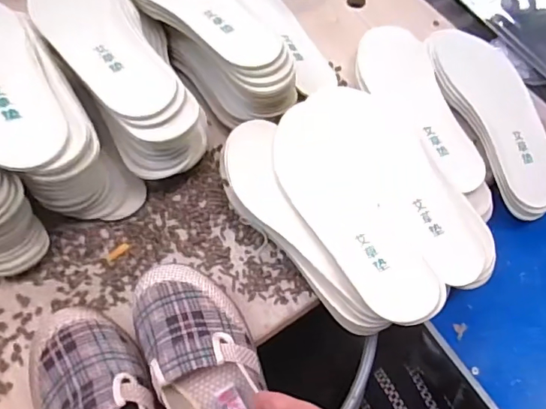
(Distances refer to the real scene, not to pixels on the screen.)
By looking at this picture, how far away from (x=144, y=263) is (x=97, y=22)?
0.824ft

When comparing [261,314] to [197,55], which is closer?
[261,314]

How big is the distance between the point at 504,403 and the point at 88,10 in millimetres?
582

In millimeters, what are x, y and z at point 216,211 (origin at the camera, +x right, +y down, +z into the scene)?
(-55, 10, 557)

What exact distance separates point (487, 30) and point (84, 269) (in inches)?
24.04

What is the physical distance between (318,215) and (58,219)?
27.7cm

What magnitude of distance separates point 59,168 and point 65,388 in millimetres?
179

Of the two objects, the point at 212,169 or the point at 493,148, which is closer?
the point at 493,148

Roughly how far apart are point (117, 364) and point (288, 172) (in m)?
0.23

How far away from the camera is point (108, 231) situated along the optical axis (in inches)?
21.96

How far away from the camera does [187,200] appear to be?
0.57 meters

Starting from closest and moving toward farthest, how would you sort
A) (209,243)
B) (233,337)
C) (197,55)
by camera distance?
(233,337) → (209,243) → (197,55)

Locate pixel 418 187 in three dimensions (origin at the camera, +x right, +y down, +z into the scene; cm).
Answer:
(14.7, -1.6, 48.6)

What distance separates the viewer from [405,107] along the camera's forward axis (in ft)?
1.88

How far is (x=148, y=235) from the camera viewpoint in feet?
1.81

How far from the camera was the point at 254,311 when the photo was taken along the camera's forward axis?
1.598 ft

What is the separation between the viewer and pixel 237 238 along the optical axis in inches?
21.13

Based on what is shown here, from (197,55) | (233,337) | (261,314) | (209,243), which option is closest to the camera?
(233,337)

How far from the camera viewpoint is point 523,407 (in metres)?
0.43

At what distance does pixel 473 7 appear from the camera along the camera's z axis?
719mm

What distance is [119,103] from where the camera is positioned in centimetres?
51.7

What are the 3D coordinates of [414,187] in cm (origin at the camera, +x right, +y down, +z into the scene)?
(14.2, -1.6, 48.5)

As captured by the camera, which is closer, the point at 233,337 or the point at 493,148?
the point at 233,337
